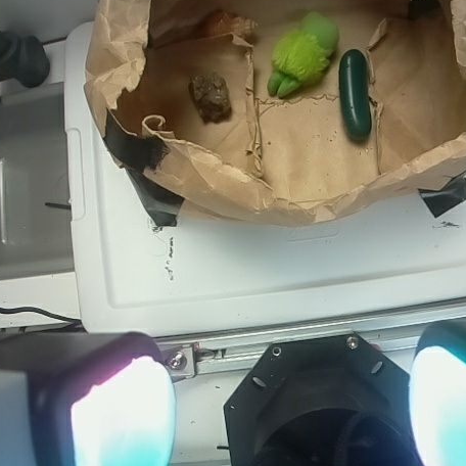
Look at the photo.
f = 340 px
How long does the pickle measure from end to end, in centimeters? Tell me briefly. 7.7 cm or so.
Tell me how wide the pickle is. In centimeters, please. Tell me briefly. Roughly 2.4 cm.
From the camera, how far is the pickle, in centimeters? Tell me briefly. The depth is 27.5 cm.
